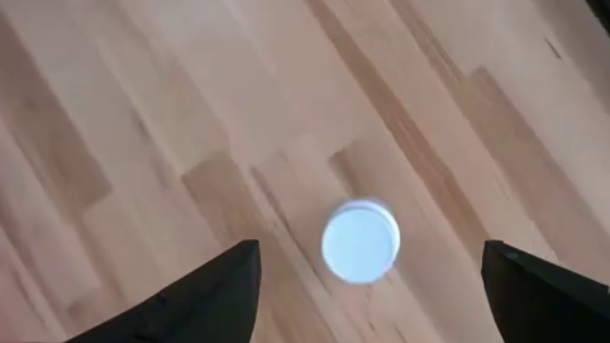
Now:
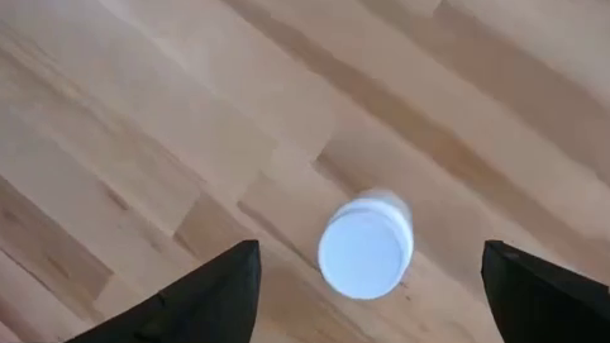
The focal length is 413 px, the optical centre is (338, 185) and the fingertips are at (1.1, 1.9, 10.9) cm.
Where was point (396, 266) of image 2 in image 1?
[385, 260]
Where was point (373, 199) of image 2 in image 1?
[374, 204]
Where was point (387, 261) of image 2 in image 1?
[380, 254]
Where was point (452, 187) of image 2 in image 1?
[436, 216]
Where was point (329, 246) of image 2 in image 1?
[335, 229]
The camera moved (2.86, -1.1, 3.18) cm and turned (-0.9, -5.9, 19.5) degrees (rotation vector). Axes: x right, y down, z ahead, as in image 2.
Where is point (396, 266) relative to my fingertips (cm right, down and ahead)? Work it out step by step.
In image 1: (385, 260)
Lens distortion: small
Corrected for the turn = (385, 260) rotated by (0.9, 5.9, -19.5) degrees = (450, 227)
Disparity in x = 450 - 396 = 54 px
Pixels from centre = 450 - 338 = 112 px
Depth = (focal length * move right - pixels from centre * move ahead) / disparity = (413 * 2.86 - 112 * 3.18) / 54 = (1181.18 - 356.16) / 54 = 825.02 / 54 = 15.3 cm
Right of the camera = (x - centre x) * depth / focal length = (396 - 338) * 15.3 / 413 = 2.1 cm
Down from the camera = (y - centre y) * depth / focal length = (266 - 185) * 15.3 / 413 = 3.0 cm
Offset = (right, down, depth) - fingertips = (2.1, 3.0, 15.3) - (1.1, 1.9, 10.9) = (1.0, 1.1, 4.4) cm
Between the fingers? no
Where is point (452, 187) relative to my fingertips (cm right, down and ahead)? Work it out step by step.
In image 1: (436, 216)
Lens distortion: small
Corrected for the turn = (436, 216) rotated by (0.9, 5.9, -19.5) degrees = (485, 168)
Disparity in x = 485 - 452 = 33 px
Pixels from centre = 485 - 338 = 147 px
Depth = (focal length * move right - pixels from centre * move ahead) / disparity = (413 * 2.86 - 147 * 3.18) / 33 = (1181.18 - 467.46) / 33 = 713.72 / 33 = 21.6 cm
Right of the camera = (x - centre x) * depth / focal length = (452 - 338) * 21.6 / 413 = 6.0 cm
Down from the camera = (y - centre y) * depth / focal length = (187 - 185) * 21.6 / 413 = 0.1 cm
Offset = (right, down, depth) - fingertips = (6.0, 0.1, 21.6) - (1.1, 1.9, 10.9) = (4.9, -1.8, 10.7) cm
Between the fingers? no
